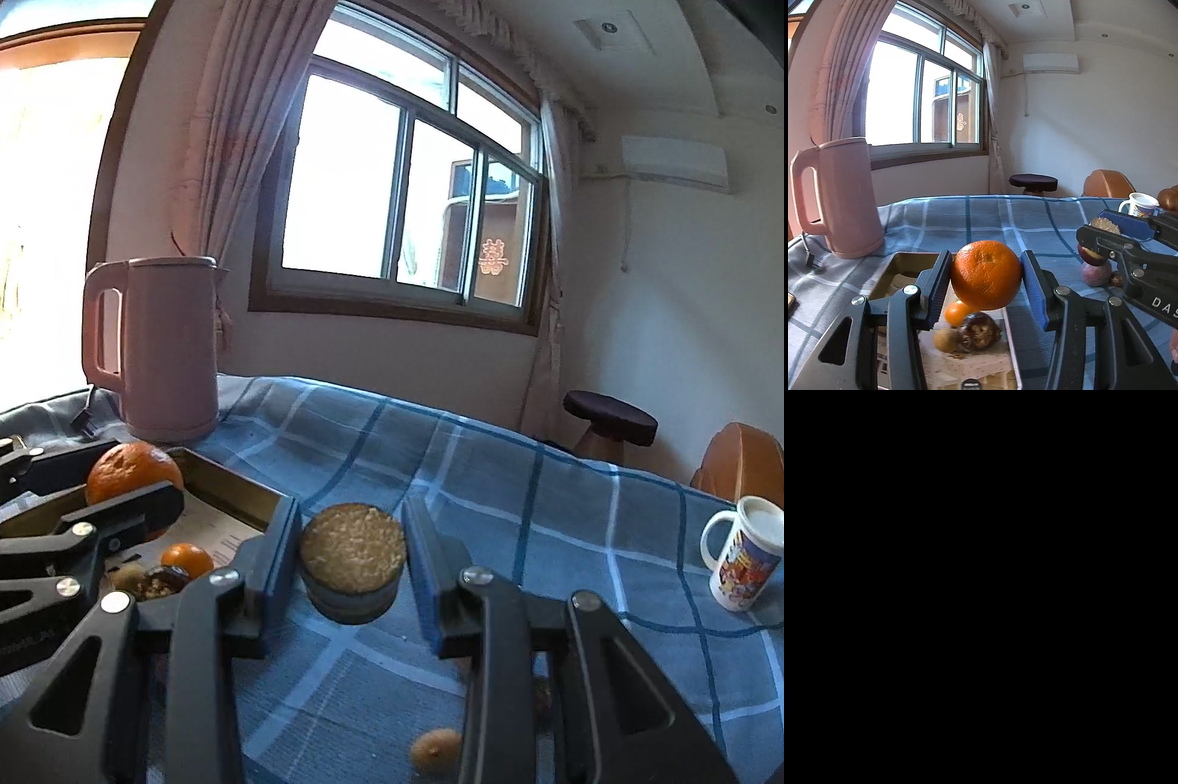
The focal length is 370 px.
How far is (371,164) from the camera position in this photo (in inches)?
53.80

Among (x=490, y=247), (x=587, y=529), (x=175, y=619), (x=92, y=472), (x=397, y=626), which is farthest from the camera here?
(x=490, y=247)

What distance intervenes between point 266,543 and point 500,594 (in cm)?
6.1

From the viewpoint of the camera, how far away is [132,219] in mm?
807

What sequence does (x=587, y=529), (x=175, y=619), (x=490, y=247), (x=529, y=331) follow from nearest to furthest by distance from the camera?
(x=175, y=619), (x=587, y=529), (x=490, y=247), (x=529, y=331)

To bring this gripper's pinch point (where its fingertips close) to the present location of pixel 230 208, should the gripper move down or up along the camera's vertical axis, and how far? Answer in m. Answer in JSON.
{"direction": "up", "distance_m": 0.583}

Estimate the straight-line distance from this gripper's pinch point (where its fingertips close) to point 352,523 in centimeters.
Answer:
1.7

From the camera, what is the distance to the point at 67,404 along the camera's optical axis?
36.6 cm

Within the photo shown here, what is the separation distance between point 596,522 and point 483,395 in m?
1.838

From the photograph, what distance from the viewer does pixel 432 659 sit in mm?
185

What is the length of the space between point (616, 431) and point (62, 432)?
7.240 feet

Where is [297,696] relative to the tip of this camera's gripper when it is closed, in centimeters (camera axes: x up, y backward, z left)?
(-12.0, -1.7, 3.1)

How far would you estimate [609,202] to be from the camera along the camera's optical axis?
79.99 inches

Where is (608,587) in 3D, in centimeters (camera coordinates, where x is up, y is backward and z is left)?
(-17.1, -26.0, -20.5)

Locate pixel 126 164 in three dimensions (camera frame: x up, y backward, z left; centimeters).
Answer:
(70.4, -72.8, 75.6)

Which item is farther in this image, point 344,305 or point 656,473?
point 656,473

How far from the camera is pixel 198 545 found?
0.799 feet

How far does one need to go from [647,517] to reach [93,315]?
0.700 meters

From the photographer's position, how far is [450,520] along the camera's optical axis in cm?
33.3

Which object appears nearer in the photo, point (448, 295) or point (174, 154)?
point (174, 154)

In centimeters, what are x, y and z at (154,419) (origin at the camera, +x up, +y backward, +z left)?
(-3.2, -38.4, 28.9)

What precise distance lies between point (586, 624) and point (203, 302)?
462 millimetres

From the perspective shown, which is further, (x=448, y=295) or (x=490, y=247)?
(x=490, y=247)

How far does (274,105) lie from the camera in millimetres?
844

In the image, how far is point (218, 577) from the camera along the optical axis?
71 mm

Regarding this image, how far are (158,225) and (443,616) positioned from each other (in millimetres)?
1194

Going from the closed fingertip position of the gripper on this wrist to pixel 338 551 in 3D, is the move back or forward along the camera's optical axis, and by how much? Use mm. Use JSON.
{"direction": "back", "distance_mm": 25}
